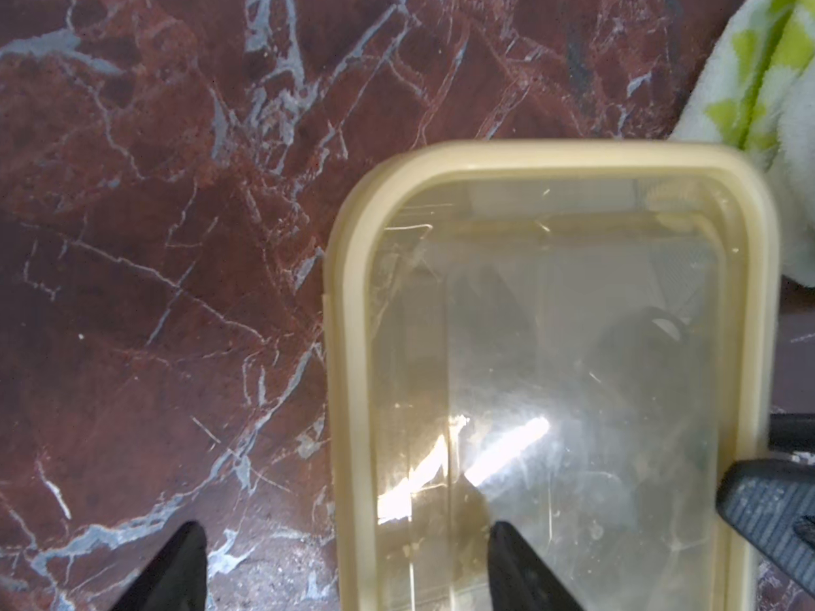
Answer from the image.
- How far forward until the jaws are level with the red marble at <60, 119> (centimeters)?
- 7.3 centimeters
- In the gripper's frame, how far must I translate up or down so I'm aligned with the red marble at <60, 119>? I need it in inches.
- up by 2.9 inches
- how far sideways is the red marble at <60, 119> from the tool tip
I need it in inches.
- left by 3.3 inches
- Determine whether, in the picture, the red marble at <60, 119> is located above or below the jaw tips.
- above
